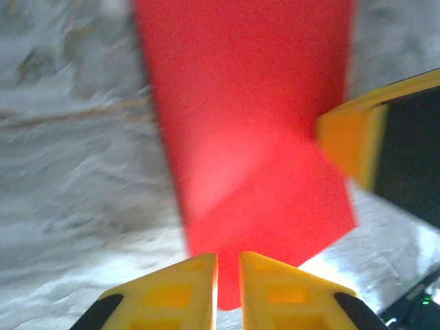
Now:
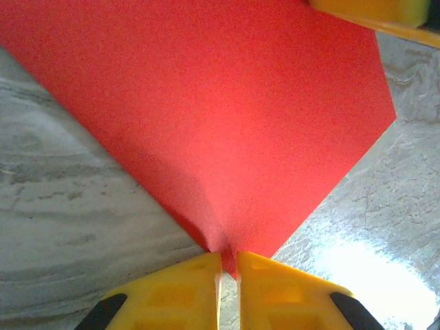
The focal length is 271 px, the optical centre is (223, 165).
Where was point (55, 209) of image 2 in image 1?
[138, 248]
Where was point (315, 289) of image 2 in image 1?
on the gripper
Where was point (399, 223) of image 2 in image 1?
[346, 255]
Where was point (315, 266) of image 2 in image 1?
hidden
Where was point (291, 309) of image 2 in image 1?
on the gripper
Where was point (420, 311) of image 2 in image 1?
hidden
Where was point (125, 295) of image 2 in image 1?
on the gripper
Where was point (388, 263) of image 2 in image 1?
hidden
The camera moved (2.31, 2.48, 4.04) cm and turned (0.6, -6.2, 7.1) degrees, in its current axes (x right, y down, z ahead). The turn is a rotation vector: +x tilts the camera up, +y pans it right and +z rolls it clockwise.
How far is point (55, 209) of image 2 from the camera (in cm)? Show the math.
In image 1: (138, 248)
Lens distortion: small
Without the rotation = (138, 248) rotated by (-0.6, 6.2, -7.1) degrees = (180, 257)
Parallax in x = 180 - 55 = 125 px
Pixels from centre = 180 - 223 = -43 px
Depth = (focal length · move right - pixels from centre · move ahead) / parallax = (271 · 2.31 - (-43) · 4.04) / 125 = (626.01 - (-173.72)) / 125 = 799.73 / 125 = 6.4 cm
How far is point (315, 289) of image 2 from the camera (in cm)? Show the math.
In image 1: it moves with the camera, so can't triangulate
Depth ≈ 6.4 cm
